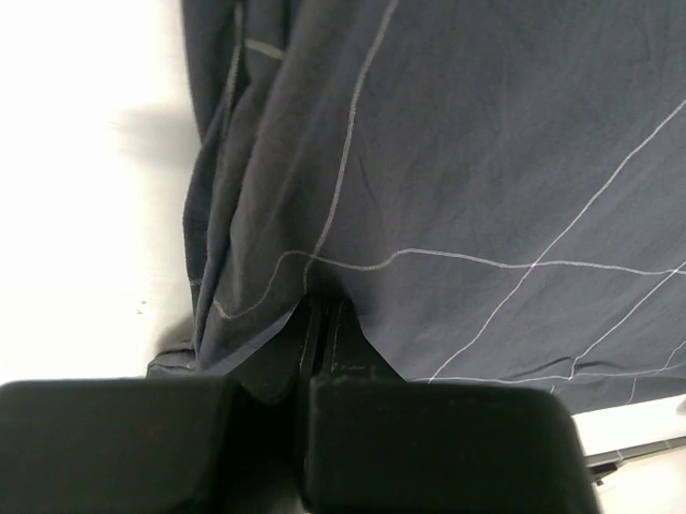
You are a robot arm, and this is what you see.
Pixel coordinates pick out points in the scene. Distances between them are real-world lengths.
The distance separating point 545,153 and point 91,121 is roughly 12 centimetres.
In the real scene, point 583,381 and point 100,437 are separated by 32 centimetres, point to point.
Between point 167,95 and point 583,381, the nearer to the camera turns out to be point 167,95.
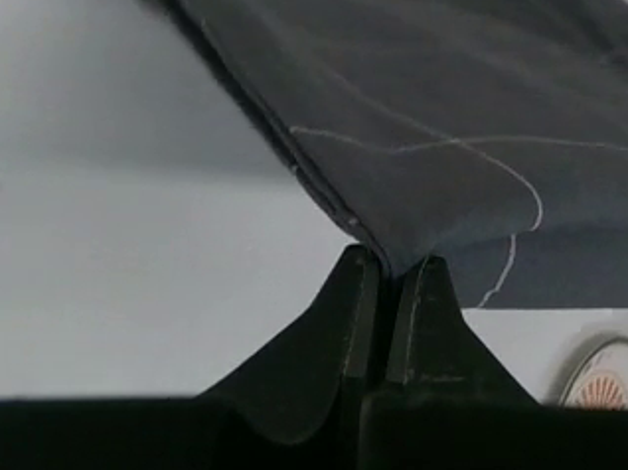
The distance separating point 135,338 and point 352,291 is roughly 37 centimetres.
In the real scene, point 174,170 and point 83,255 are separated by 7 centimetres, point to point.
Between point 332,287 and point 518,322, the nearer to the camera turns out to be point 332,287.
